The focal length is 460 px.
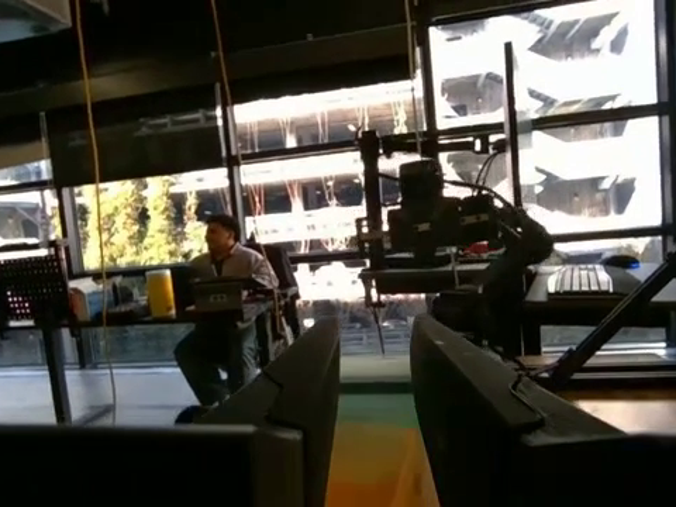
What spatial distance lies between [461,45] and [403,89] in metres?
0.47

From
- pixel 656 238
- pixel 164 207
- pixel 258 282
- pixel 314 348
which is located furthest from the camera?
pixel 164 207

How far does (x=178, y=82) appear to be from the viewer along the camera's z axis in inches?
128.86

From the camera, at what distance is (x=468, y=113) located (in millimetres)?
3118

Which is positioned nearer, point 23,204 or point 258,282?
point 258,282

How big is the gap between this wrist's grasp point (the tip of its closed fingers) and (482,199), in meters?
0.54

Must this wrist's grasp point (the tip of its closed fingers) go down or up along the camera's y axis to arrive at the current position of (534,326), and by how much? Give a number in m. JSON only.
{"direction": "down", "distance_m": 0.148}

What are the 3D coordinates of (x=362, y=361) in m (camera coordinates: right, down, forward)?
(0.043, 0.191, 0.807)

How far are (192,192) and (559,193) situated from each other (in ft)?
8.62

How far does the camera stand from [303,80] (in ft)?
10.64

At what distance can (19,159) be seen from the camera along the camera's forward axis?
11.987ft

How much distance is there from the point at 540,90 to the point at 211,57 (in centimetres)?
225.8

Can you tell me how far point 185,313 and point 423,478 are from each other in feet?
6.08

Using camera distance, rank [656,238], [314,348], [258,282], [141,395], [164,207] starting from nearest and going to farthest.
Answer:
[314,348], [258,282], [656,238], [141,395], [164,207]

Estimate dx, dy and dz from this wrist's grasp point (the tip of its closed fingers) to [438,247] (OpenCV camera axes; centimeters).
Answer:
(12.3, -2.8, 49.5)

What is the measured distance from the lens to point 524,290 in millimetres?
1091

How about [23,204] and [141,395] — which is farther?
[23,204]

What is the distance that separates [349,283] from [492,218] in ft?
8.96

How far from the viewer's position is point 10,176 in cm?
368.3

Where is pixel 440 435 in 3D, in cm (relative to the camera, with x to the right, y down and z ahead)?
(2.0, 3.5, 8.8)

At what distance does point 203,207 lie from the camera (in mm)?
3463

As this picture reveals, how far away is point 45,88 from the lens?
3447 mm

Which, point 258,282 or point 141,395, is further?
point 141,395

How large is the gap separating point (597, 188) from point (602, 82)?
677 millimetres

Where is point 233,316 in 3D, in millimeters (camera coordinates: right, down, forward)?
(-478, 286, 2073)

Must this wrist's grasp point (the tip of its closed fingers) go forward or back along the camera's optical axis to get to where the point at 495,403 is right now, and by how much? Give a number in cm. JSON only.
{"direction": "back", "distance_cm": 4.5}

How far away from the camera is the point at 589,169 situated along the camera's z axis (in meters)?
3.00
